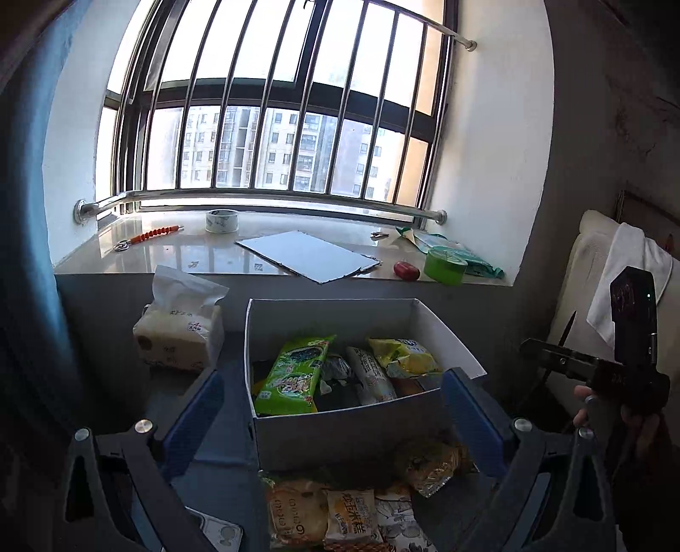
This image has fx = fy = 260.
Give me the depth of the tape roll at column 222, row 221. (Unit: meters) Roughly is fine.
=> About 0.62 m.
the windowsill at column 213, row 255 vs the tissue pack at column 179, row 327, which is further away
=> The windowsill.
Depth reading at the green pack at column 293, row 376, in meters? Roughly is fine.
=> About 0.32 m.
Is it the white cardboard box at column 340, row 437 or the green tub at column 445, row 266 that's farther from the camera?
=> The green tub.
